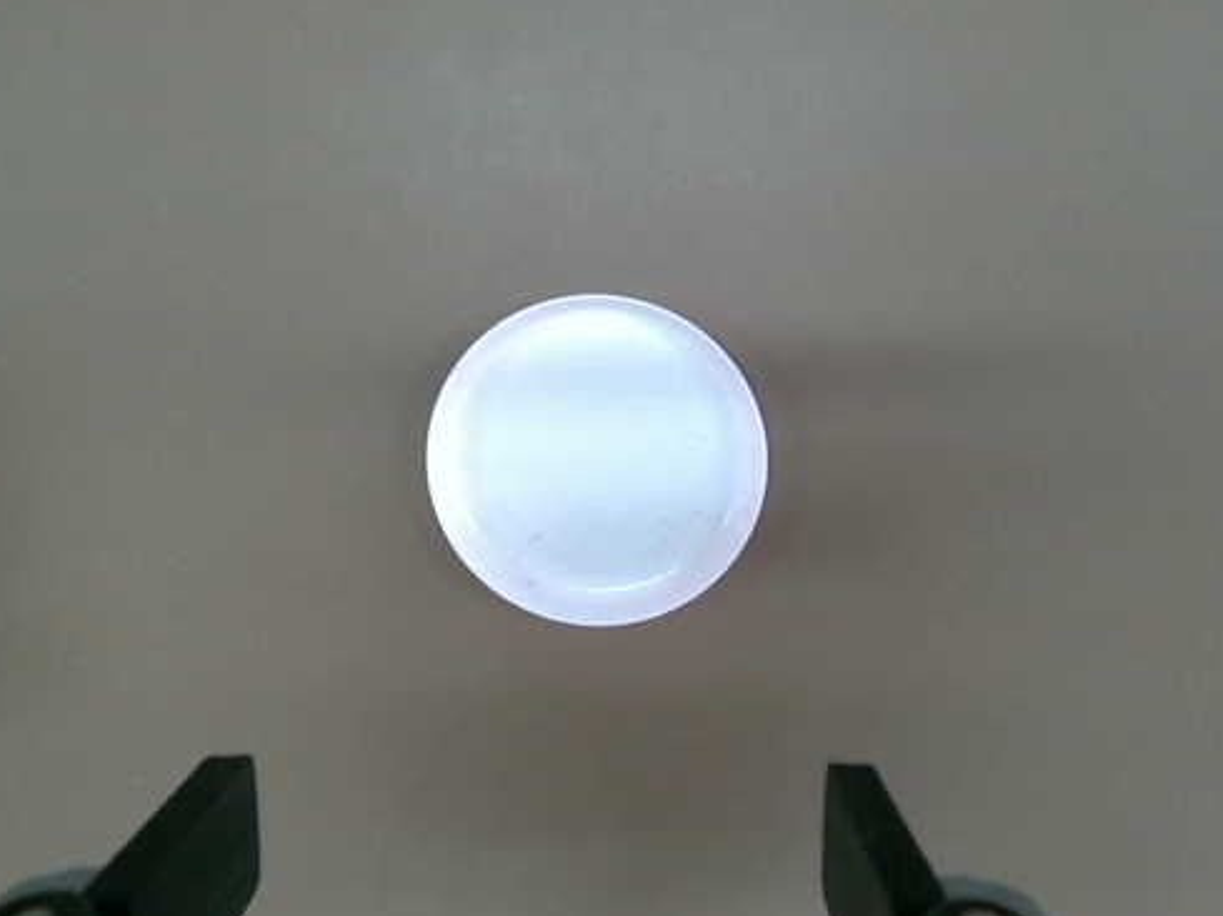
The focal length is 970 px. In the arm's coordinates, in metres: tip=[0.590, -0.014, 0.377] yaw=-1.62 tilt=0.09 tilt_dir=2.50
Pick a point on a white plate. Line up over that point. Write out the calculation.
White plate: pixel (593, 454)
Where the gripper would land: (620, 415)
Error right in the image ~ -0.015 m
Error up in the image ~ -0.022 m
Image right, in the arm's axes = (cos(yaw), sin(yaw)) = (cos(-1.62), sin(-1.62)) = (-0.049, -0.999)
Image up, in the arm's axes = (-sin(yaw), cos(yaw)) = (0.999, -0.049)
Move = error right * image right + error up * image up = -0.015 * (-0.049, -0.999) + (-0.022) * (0.999, -0.049) = (-0.021, 0.016) m
New position = tip + move = (0.590, -0.014) + (-0.021, 0.016) = (0.569, 0.002) m
Distance to move = sqrt((-0.021)**2 + 0.016**2) = 0.026 m
Already lined up (within 0.02 m)? 0.026 >= 0.02, so no
